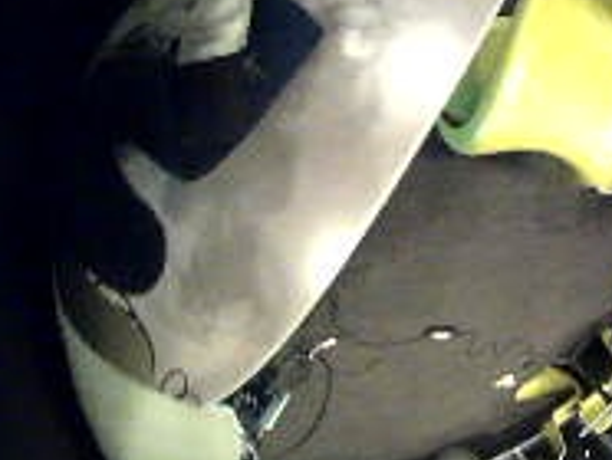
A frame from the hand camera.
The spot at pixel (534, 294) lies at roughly 97.1 cm from the camera.
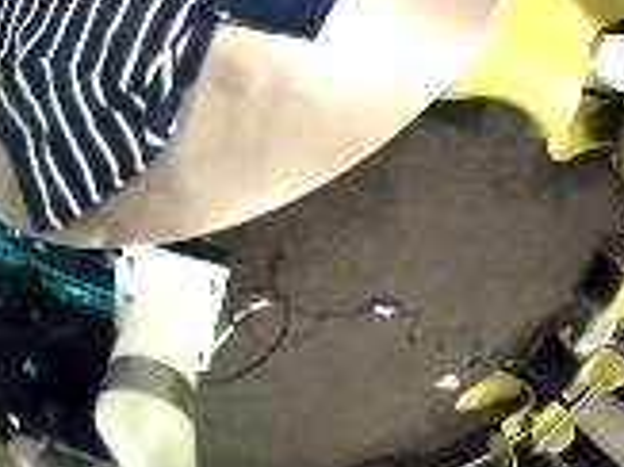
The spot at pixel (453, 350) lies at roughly 168.8 cm from the camera.
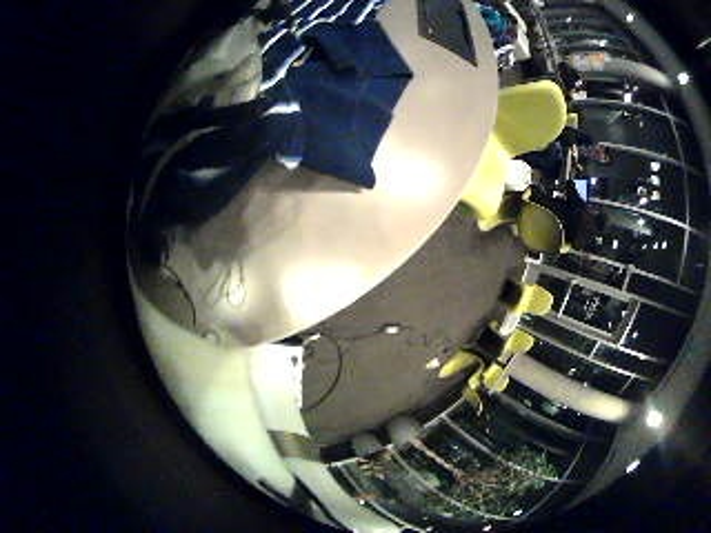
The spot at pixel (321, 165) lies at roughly 11.9 cm from the camera.
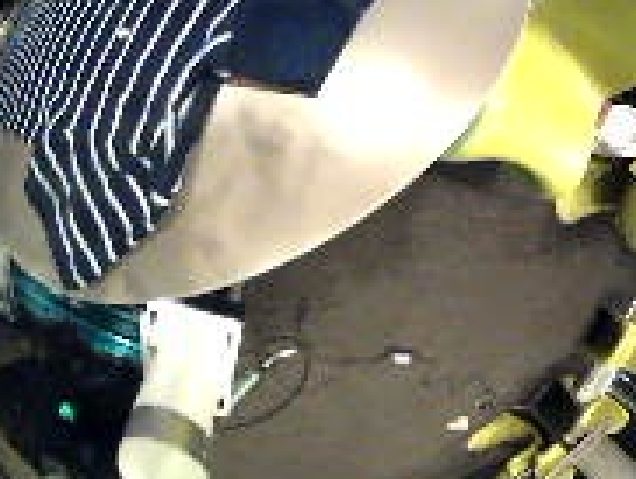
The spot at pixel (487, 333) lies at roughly 127.3 cm from the camera.
